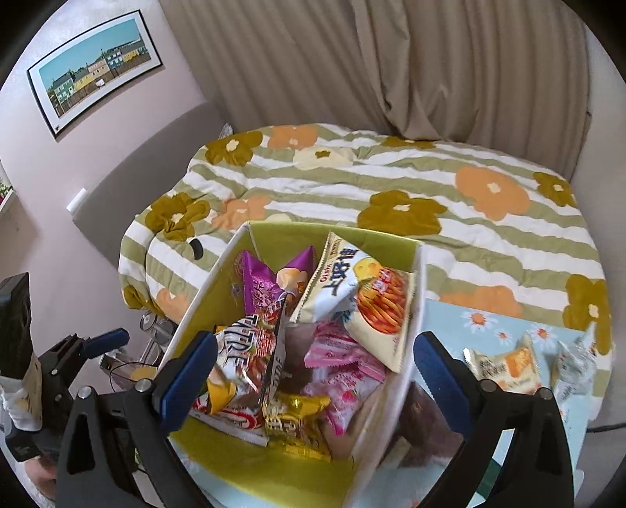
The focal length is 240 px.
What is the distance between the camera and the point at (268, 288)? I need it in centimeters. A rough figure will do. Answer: About 29 cm.
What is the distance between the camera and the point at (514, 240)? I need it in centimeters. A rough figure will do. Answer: About 52 cm.
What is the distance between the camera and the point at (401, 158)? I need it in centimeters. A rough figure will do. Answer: About 82 cm.
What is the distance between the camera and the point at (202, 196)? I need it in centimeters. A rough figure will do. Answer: About 92 cm.
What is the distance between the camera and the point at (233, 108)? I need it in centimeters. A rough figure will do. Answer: About 121 cm.
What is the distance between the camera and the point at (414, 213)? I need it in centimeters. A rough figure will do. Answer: About 65 cm.
